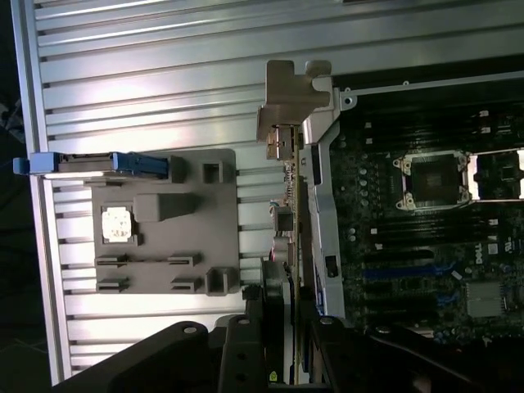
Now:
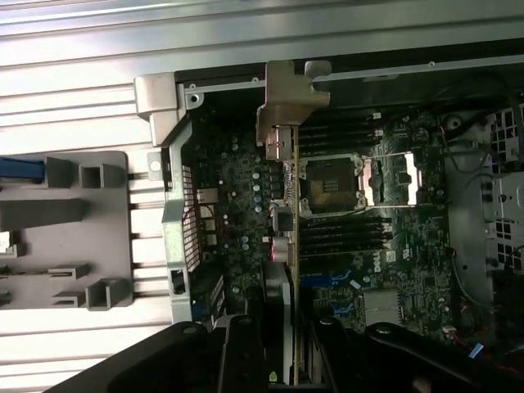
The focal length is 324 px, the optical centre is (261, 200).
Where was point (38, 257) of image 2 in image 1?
[154, 246]
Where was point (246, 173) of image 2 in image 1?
[352, 170]
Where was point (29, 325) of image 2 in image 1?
[143, 308]
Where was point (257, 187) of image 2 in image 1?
[364, 182]
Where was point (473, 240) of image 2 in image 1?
out of view
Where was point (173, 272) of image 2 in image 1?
[327, 257]
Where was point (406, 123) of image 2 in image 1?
[510, 120]
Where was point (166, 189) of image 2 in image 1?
[315, 183]
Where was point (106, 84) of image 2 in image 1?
[216, 87]
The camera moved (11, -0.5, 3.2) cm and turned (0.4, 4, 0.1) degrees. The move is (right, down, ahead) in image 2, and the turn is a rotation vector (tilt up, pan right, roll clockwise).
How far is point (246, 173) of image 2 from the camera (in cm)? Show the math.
In image 1: (352, 170)
Lens distortion: small
Without the rotation = (352, 170) rotated by (-0.4, -4, -0.1) degrees = (328, 173)
Shift in x = 328 - 246 = 82 px
Pixels from centre = 328 - 261 = 67 px
Depth = (focal length × move right - pixels from centre × move ahead) / shift = (324 × 11 - 67 × 3.2) / 82 = (3564 - 214.4) / 82 = 3349.6 / 82 = 40.8 cm
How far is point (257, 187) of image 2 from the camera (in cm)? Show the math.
In image 1: (364, 182)
Lens distortion: small
Without the rotation = (364, 182) rotated by (-0.4, -4, -0.1) degrees = (340, 184)
Shift in x = 340 - 257 = 83 px
Pixels from centre = 340 - 261 = 79 px
Depth = (focal length × move right - pixels from centre × move ahead) / shift = (324 × 11 - 79 × 3.2) / 83 = (3564 - 252.8) / 83 = 3311.2 / 83 = 39.9 cm
